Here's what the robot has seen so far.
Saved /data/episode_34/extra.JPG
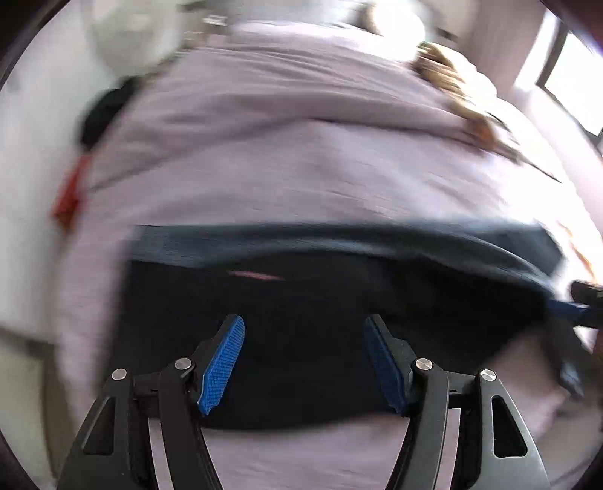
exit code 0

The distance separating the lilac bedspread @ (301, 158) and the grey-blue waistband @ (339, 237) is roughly 0.128 metres.
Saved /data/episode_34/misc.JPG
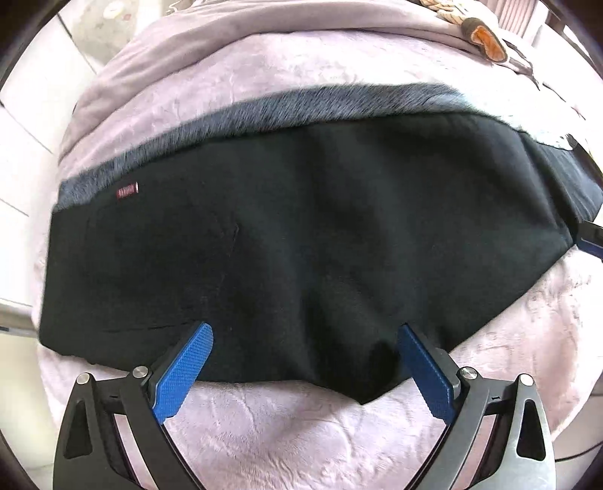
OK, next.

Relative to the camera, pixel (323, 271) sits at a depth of 0.131 metres.
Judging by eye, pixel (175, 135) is 0.147 metres from the camera.
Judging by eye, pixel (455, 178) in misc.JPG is 0.134 metres from the camera.
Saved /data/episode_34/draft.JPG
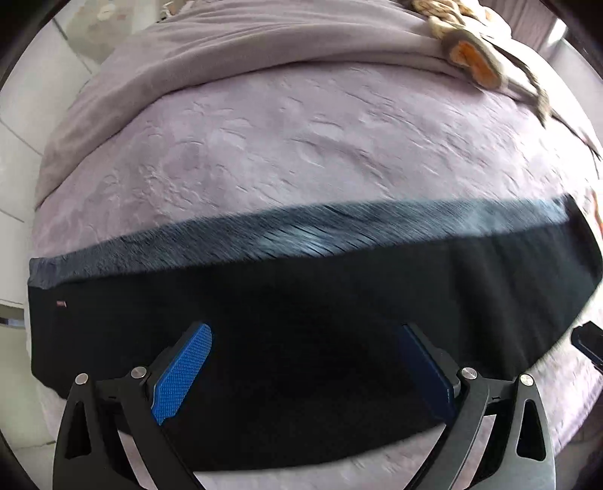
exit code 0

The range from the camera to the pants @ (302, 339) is 0.146 metres.
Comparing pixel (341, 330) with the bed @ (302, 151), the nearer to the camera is pixel (341, 330).
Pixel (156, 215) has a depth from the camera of 0.165 metres.
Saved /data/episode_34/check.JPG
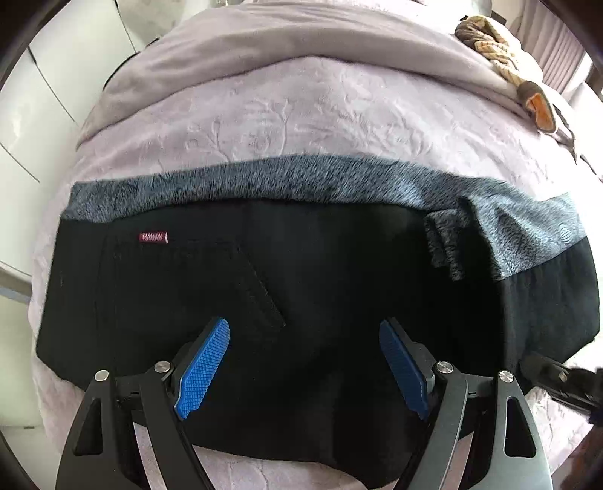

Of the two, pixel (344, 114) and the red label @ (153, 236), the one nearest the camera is the red label @ (153, 236).
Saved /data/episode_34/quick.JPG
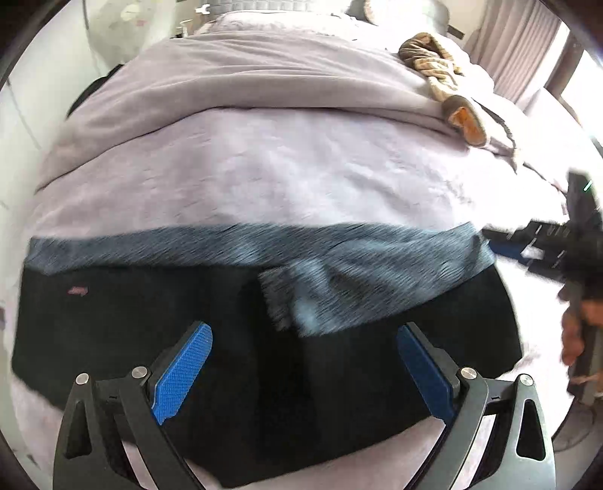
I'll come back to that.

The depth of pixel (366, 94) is 0.284 metres.
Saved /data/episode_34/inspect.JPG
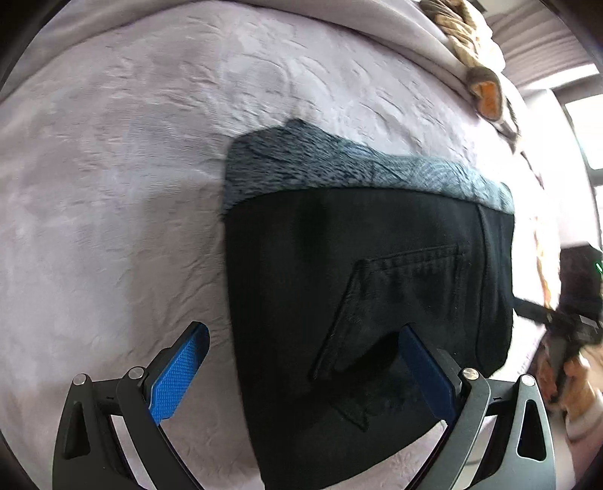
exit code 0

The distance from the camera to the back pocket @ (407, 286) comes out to 0.145 metres.
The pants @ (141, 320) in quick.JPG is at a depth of 0.147 metres.
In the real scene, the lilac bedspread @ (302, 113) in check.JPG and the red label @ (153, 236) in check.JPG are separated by 0.151 metres, point to point.
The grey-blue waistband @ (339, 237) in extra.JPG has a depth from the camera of 0.243 metres.
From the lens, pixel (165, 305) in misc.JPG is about 0.126 metres away.
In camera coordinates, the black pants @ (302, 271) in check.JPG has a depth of 0.130 metres.
